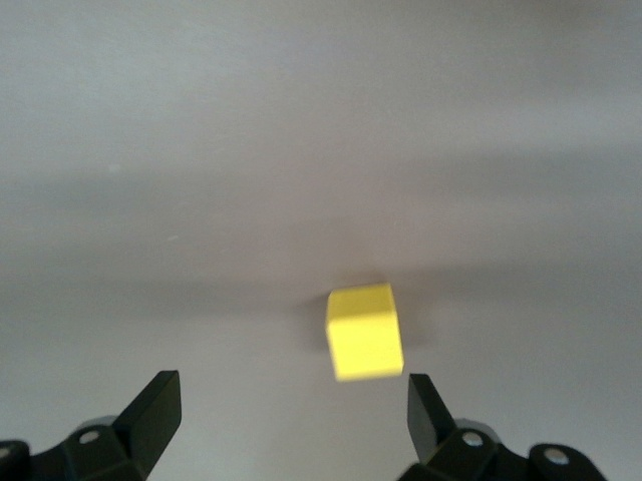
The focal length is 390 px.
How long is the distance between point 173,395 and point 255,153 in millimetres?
186

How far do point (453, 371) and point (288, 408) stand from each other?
156 millimetres

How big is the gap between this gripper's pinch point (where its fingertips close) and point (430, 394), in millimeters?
59

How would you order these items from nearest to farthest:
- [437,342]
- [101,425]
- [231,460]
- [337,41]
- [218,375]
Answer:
1. [101,425]
2. [337,41]
3. [437,342]
4. [218,375]
5. [231,460]

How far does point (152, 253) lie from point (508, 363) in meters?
0.315

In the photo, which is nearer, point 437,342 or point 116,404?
point 437,342

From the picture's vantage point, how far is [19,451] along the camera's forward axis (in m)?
0.103

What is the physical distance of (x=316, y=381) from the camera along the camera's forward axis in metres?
0.353

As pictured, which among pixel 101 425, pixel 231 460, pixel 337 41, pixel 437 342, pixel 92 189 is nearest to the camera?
pixel 101 425

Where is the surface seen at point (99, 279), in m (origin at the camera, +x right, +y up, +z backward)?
(-0.191, -0.032, -0.329)

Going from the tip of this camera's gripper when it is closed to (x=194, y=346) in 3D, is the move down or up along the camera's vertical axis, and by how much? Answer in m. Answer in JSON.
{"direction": "down", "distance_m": 0.034}

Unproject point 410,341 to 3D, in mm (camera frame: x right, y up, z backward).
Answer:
(75, -85, -333)

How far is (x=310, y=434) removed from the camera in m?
0.375

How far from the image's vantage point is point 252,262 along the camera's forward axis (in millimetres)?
315

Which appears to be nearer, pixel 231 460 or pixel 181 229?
pixel 181 229

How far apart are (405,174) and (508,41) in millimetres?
107

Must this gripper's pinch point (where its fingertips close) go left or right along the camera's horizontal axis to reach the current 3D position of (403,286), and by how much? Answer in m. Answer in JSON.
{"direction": "right", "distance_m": 0.076}

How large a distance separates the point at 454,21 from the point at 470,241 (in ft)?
0.503

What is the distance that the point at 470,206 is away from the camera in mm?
289

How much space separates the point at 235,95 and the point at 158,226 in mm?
120

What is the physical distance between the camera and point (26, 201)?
308 mm

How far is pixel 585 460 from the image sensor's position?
0.096 metres

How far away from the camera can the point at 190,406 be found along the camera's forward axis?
0.372m

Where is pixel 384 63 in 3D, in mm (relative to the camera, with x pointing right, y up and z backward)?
(41, 120, -259)

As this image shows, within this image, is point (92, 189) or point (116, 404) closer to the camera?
point (92, 189)

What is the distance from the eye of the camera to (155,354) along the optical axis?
352 mm

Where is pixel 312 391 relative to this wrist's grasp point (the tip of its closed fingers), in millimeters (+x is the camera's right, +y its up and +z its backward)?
(1, -78, -193)
